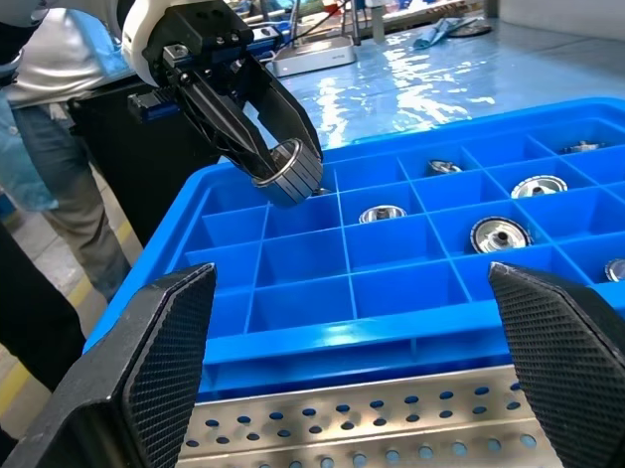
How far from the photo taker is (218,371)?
17.7 cm

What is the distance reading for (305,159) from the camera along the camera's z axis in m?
0.213

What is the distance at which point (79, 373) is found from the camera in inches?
2.40

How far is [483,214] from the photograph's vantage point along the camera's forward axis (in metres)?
0.264

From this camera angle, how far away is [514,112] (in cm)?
33.3

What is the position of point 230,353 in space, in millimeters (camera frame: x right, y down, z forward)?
(-36, 52, 169)

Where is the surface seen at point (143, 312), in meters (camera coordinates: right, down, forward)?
(-0.031, 0.015, 0.072)

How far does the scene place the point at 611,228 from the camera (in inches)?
9.84

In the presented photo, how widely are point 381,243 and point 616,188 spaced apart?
0.156 meters

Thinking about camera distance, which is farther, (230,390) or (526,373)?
(230,390)

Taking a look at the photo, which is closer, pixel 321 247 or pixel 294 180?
pixel 294 180

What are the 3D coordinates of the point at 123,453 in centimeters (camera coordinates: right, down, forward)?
(-2.9, 3.4, 6.0)

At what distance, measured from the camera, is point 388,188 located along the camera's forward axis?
1.020ft

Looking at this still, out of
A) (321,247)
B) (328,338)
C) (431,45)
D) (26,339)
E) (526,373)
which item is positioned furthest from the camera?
(431,45)

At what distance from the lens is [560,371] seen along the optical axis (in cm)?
7.6

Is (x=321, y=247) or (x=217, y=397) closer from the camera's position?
(x=217, y=397)

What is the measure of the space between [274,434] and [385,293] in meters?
0.097

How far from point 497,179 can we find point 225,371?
0.245 metres

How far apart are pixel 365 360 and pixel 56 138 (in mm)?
1168

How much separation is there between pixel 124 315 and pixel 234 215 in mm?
249

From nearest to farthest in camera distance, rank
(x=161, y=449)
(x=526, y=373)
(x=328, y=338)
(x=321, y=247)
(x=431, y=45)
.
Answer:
(x=161, y=449), (x=526, y=373), (x=328, y=338), (x=321, y=247), (x=431, y=45)

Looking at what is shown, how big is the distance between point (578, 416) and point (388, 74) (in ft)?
2.932

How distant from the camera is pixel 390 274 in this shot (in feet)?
0.736
